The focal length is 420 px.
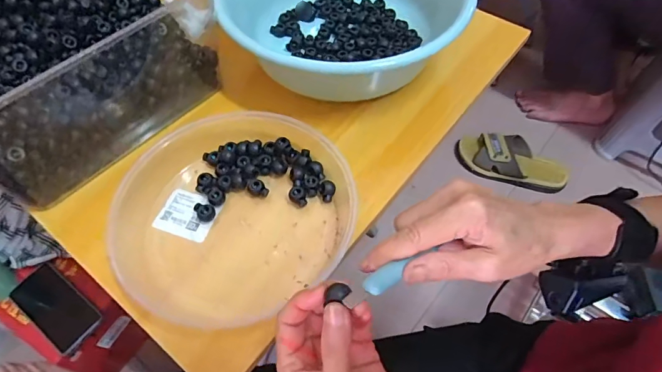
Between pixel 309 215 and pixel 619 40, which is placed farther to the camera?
pixel 619 40

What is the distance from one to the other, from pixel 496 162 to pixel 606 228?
2.511 ft

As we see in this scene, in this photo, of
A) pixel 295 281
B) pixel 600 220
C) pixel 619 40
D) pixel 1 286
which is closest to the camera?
pixel 600 220

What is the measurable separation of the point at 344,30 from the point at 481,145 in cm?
64.5

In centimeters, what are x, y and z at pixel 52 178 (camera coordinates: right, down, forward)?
(-28.1, -0.8, 42.7)

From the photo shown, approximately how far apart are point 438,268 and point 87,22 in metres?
0.48

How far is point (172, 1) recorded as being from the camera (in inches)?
23.35

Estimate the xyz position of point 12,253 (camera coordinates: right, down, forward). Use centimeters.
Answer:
(-54.3, 11.5, 72.2)

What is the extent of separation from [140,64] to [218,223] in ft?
0.70

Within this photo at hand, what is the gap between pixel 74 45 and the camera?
1.574 feet

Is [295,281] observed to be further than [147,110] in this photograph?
No

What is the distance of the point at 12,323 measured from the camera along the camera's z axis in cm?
71.2

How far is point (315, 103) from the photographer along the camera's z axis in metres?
0.52

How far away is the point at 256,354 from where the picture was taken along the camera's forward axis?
0.37m

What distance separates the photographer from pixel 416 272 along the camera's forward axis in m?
0.27

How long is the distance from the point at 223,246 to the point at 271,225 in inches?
2.01

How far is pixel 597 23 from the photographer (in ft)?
3.11

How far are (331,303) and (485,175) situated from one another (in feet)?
2.96

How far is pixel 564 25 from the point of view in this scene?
3.187 ft

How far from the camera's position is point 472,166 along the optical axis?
1079mm

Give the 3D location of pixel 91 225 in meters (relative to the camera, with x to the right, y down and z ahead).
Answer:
(-0.248, 0.040, 0.439)

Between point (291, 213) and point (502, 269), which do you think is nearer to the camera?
point (502, 269)

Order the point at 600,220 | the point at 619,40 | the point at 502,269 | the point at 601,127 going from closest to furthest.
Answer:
the point at 502,269
the point at 600,220
the point at 619,40
the point at 601,127
